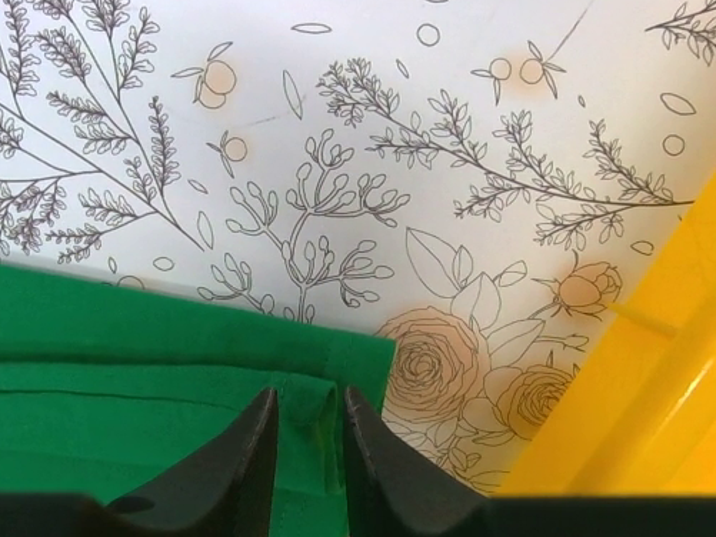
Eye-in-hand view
Hooking the yellow tray @ (663, 417) and towing it leftward across the picture would take it which way, away from the centre or toward the centre? Toward the centre
If you stood opposite the camera facing the lens, which side is the yellow tray @ (663, 417) on, right or left? Left
